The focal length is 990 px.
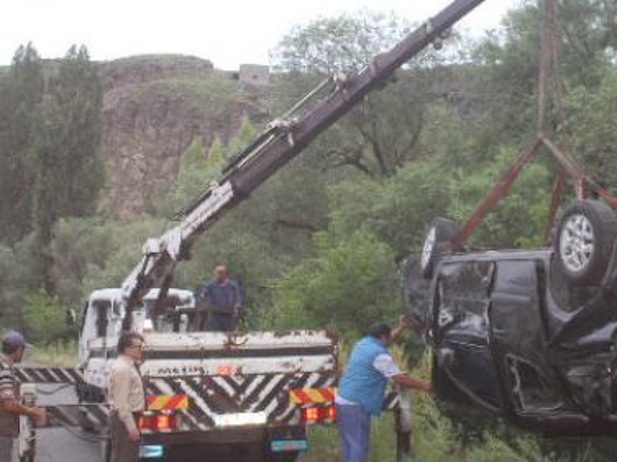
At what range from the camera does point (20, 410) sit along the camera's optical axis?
7877 millimetres

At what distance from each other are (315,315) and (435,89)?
46.2 feet

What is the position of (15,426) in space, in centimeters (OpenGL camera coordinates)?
(-232, -156, -802)

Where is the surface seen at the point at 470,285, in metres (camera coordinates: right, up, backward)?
(1.37, -0.47, -8.36)

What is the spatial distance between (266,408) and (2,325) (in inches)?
1660

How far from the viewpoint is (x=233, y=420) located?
34.2 ft

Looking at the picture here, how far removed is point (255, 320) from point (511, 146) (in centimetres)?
841

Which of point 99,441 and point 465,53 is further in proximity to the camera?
point 465,53

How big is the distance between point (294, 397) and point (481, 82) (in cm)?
1883

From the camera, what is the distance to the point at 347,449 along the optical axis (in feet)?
32.0

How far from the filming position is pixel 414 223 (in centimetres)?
2281

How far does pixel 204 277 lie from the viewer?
90.2ft

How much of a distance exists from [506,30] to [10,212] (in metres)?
30.8

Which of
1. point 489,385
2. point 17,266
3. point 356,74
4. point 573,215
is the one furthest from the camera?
point 17,266

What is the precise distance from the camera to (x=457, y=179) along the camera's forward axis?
75.4 feet

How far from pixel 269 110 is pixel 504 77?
7248mm

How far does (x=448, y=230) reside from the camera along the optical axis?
9446 millimetres

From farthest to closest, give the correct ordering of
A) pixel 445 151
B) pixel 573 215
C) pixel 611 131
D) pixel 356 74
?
pixel 445 151 > pixel 611 131 > pixel 356 74 > pixel 573 215

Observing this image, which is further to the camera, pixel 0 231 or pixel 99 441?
pixel 0 231

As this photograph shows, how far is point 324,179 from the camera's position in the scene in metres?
28.8

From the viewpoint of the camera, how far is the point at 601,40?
26.2 m

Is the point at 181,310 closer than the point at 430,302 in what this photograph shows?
No

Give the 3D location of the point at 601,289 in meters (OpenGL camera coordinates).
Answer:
(1.95, -0.39, -6.51)
